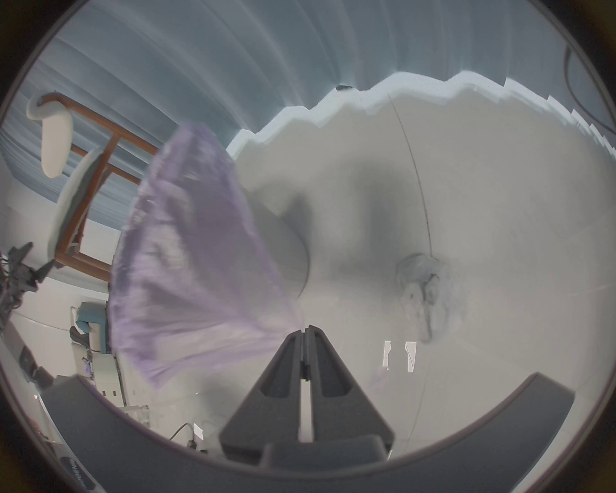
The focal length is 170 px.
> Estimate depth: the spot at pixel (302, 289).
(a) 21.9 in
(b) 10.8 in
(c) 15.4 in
(b)
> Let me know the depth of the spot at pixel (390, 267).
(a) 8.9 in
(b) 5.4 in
(a)
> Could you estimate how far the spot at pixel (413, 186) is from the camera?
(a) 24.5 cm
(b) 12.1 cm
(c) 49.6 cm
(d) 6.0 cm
(a)
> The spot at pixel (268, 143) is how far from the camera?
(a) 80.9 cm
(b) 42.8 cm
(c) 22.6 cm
(b)
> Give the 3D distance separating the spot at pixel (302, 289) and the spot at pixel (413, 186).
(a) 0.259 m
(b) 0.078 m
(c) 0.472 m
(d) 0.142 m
(a)
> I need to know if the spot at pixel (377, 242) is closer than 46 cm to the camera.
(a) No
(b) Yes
(b)
